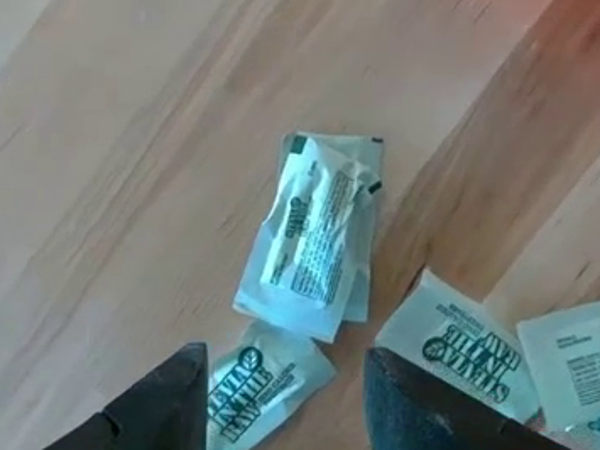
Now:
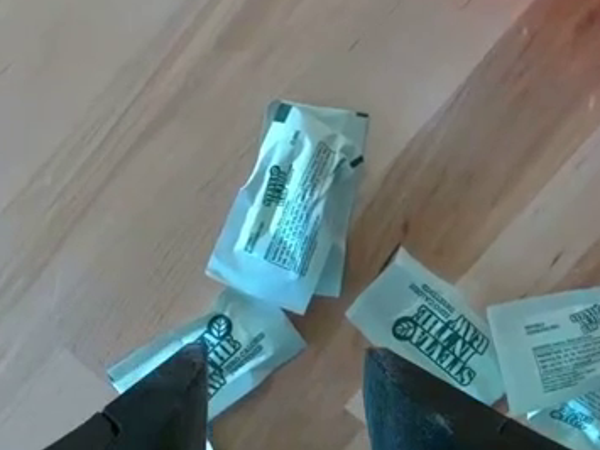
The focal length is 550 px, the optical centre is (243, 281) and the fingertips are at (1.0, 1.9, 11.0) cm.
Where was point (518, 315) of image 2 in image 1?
[548, 329]
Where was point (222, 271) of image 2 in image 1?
[249, 304]
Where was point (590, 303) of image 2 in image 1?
out of view
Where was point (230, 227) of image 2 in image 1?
[255, 260]
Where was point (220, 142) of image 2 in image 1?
[238, 178]
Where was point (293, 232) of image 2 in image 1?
[317, 262]
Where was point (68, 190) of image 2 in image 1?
[92, 236]
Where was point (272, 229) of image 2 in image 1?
[296, 260]
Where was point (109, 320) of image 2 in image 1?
[139, 360]
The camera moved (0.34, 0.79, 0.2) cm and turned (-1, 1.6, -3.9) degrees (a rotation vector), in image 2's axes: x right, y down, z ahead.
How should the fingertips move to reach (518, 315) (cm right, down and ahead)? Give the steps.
Match in image 1: (548, 329)
Lens distortion: small
With the camera's turn undone = (548, 329) rotated by (1, -1.6, 3.9) degrees = (524, 338)
Shift in y = 338 - 315 = 23 px
Pixels from centre = 338 - 281 = 57 px
Depth = (focal length * move down - pixels from centre * move ahead) / shift = (550 * 0.79 - 57 * 0.2) / 23 = (434.5 - 11.4) / 23 = 423.1 / 23 = 18.4 cm
Right of the camera = (x - centre x) * depth / focal length = (518 - 243) * 18.4 / 550 = 9.2 cm
Down from the camera = (y - centre y) * depth / focal length = (315 - 281) * 18.4 / 550 = 1.1 cm
From the fingertips = (right, down, depth) - fingertips = (9.2, 1.1, 18.4) - (1.0, 1.9, 11.0) = (8.2, -0.8, 7.4) cm
Would closing now pinch that exact spot? no
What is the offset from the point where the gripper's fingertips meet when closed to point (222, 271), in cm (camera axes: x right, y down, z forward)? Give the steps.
Match in image 1: (249, 304)
Lens distortion: small
With the camera's turn undone = (249, 304) rotated by (1, -1.6, 3.9) degrees = (232, 294)
Shift in y = 294 - 271 = 23 px
Pixels from centre = 294 - 281 = 13 px
Depth = (focal length * move down - pixels from centre * move ahead) / shift = (550 * 0.79 - 13 * 0.2) / 23 = (434.5 - 2.6) / 23 = 431.9 / 23 = 18.8 cm
Right of the camera = (x - centre x) * depth / focal length = (222 - 243) * 18.8 / 550 = -0.7 cm
Down from the camera = (y - centre y) * depth / focal length = (271 - 281) * 18.8 / 550 = -0.3 cm
From the fingertips = (right, down, depth) - fingertips = (-0.7, -0.3, 18.8) - (1.0, 1.9, 11.0) = (-1.7, -2.2, 7.8) cm
Would closing now pinch that exact spot? no
